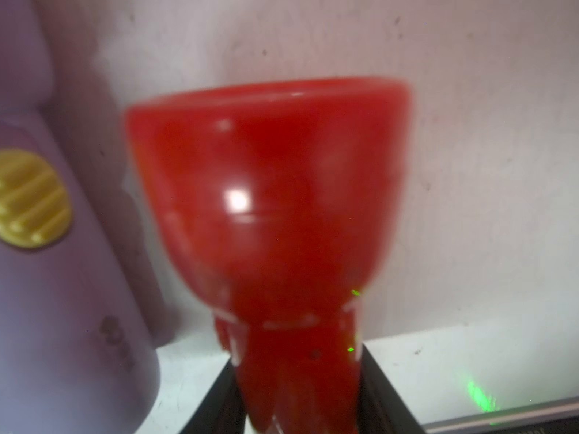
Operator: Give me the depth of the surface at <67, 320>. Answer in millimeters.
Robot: 55mm.
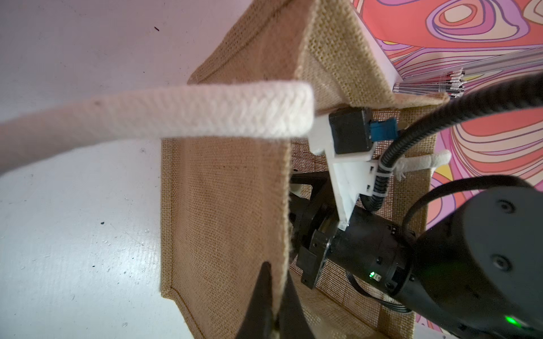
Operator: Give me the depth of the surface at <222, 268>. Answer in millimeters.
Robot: 138mm.
